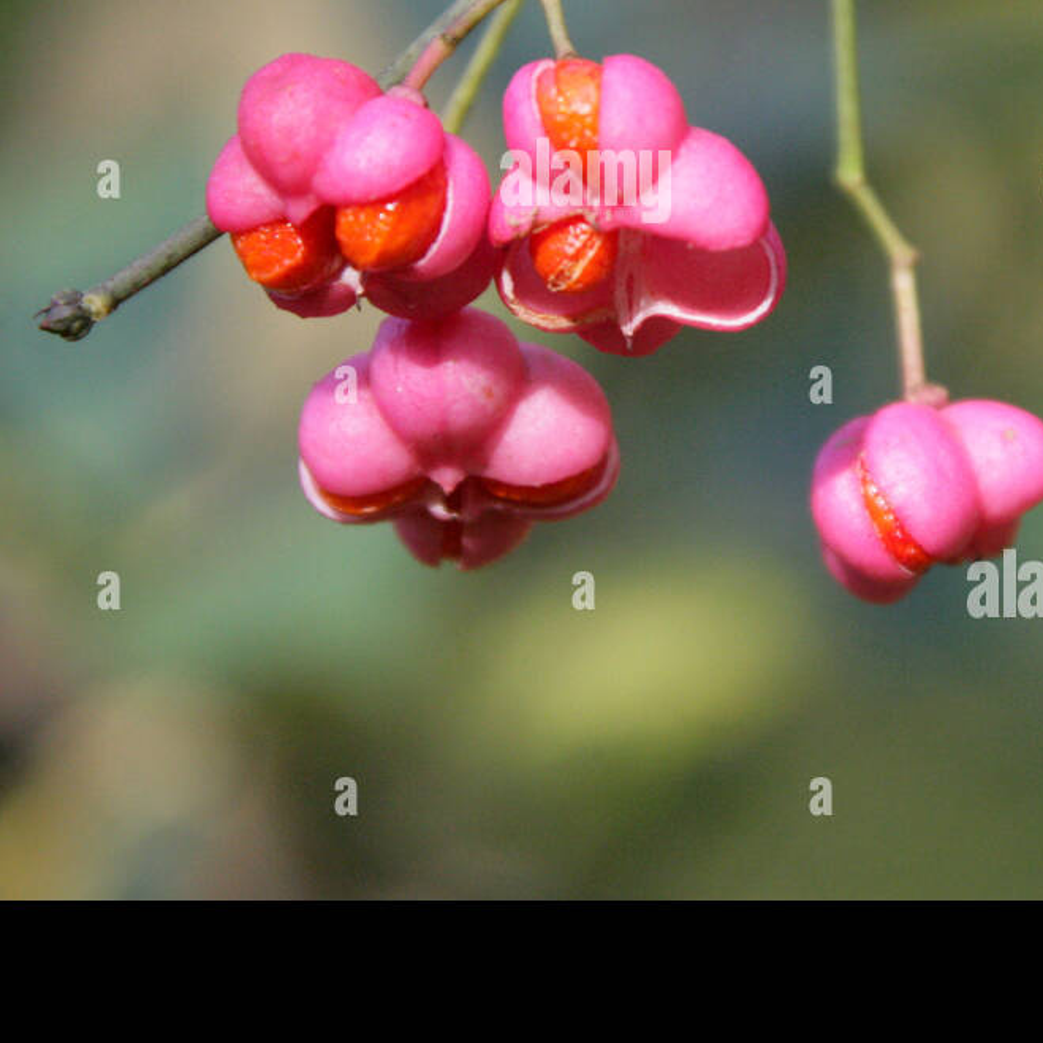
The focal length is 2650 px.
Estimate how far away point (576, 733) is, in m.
0.185
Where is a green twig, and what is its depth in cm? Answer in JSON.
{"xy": [845, 45], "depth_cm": 11.3}
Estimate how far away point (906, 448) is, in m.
0.117
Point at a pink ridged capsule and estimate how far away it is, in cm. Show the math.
Location: (456, 439)
Edge pixels: (299, 434), (613, 439)
Apparent span = √((613 - 299)² + (439 - 434)²) = 314 px
Actual span ≈ 1.4 cm
Depth = focal length · actual span / apparent span = 2650 · 1.4 / 314 = 11.8 cm
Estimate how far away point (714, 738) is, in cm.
18.6
